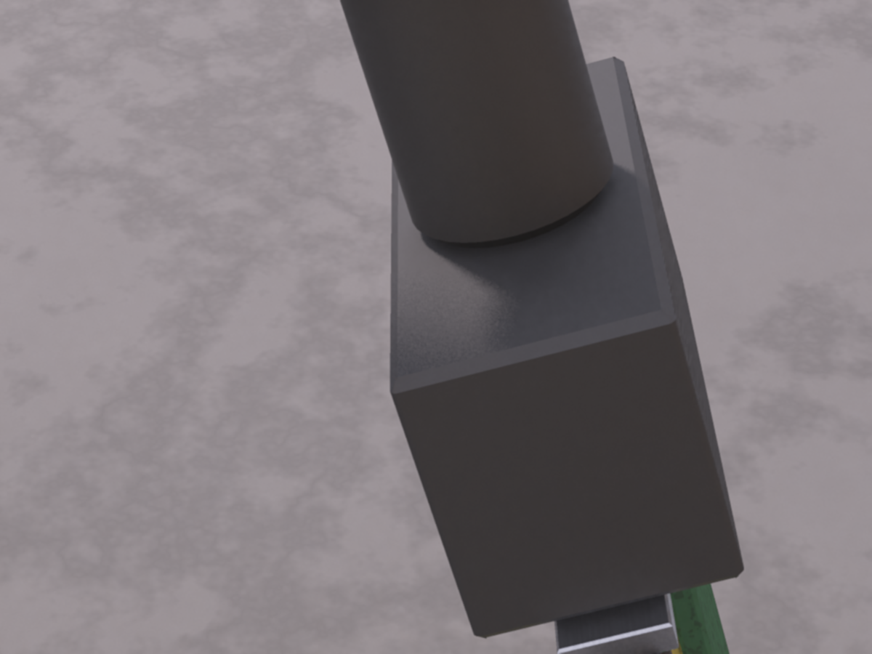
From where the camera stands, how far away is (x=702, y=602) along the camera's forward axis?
51.5cm

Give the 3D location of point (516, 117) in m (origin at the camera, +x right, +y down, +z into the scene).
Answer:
(0.015, -0.038, 0.453)

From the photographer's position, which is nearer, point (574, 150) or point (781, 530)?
point (574, 150)

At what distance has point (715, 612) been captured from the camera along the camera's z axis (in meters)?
0.563

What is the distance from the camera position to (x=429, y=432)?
1.443 ft

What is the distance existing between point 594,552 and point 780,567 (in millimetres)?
290

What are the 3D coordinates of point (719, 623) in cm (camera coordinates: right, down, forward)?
(6.5, 6.8, 56.7)

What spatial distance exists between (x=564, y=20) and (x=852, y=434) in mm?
349

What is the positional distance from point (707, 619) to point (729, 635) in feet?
0.643

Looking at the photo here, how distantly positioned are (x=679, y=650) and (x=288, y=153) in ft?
1.373

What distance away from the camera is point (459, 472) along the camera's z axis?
1.456 ft

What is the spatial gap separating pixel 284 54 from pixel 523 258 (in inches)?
19.39

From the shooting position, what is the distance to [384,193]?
0.873 m

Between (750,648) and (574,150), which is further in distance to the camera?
(750,648)

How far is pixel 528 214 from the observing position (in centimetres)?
46.2

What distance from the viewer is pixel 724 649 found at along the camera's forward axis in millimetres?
563

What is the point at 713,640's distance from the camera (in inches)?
20.58

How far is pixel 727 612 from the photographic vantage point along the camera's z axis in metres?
0.717

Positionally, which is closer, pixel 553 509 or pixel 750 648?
pixel 553 509

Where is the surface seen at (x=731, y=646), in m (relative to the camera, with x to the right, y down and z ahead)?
(0.084, 0.091, 0.707)

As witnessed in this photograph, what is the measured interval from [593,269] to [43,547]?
1.077ft
